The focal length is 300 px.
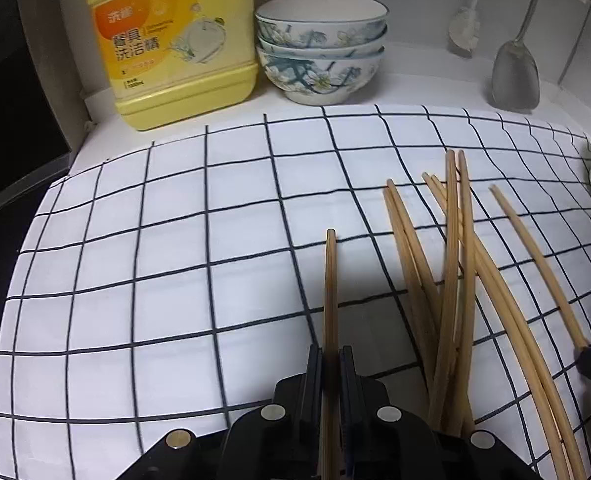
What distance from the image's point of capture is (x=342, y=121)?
0.231 meters

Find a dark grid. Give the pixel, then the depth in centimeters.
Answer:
(157, 269), 16.4 centimeters

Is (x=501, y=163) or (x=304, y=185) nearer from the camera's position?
(x=304, y=185)

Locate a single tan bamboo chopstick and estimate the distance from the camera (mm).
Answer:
[330,289], 152 mm

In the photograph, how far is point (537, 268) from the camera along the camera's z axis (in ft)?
0.522

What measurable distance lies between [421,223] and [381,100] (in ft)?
0.579

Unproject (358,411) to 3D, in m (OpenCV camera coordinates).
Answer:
(0.016, 0.045, 0.070)

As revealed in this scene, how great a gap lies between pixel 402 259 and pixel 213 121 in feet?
0.692

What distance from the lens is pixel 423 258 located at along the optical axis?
6.42 inches

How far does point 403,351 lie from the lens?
0.434 feet

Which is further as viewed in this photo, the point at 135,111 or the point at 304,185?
the point at 135,111

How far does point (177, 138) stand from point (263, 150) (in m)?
0.075

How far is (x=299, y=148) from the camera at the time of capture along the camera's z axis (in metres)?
0.217

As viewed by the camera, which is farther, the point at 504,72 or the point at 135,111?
the point at 504,72

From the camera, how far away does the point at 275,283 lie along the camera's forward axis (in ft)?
0.514

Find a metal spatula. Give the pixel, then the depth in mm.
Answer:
[515, 71], 262 mm

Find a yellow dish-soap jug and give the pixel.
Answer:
(172, 37)

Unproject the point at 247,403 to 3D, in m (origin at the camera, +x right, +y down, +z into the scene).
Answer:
(-0.023, 0.072, 0.120)

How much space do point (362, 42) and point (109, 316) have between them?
10.34 inches

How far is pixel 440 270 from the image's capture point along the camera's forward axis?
159mm

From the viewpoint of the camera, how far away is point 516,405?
0.354ft
